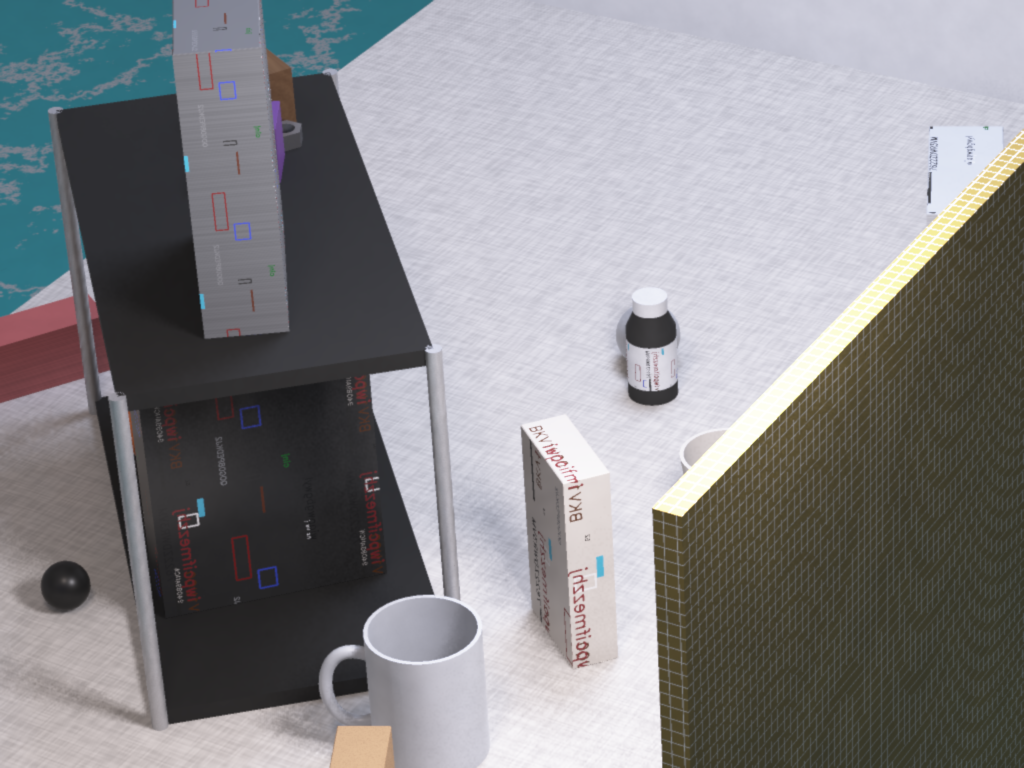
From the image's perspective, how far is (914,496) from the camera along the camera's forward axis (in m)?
2.391

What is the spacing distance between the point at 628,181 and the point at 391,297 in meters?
0.796

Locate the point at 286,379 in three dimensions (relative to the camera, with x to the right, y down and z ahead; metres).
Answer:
(-0.163, -0.003, 2.543)

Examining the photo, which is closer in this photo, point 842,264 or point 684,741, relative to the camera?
point 684,741

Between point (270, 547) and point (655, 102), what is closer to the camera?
point (270, 547)

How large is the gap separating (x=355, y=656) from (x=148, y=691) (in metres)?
0.175

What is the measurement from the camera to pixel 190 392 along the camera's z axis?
8.306 feet

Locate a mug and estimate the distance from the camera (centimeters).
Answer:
[421,681], 254.9 centimeters

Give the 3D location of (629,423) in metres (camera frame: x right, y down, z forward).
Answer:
(0.101, 0.034, 3.008)

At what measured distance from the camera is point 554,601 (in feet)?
8.903

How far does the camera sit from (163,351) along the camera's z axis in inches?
101.26

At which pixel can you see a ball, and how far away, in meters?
(65, 585), 2.788 meters

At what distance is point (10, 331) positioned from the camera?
308.6cm

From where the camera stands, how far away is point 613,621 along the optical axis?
8.853ft

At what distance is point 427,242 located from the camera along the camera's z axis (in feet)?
10.823

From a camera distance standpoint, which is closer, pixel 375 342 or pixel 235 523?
pixel 375 342

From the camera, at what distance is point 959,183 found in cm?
291.7

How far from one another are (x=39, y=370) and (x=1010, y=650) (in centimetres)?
93.8

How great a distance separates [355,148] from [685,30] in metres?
0.892
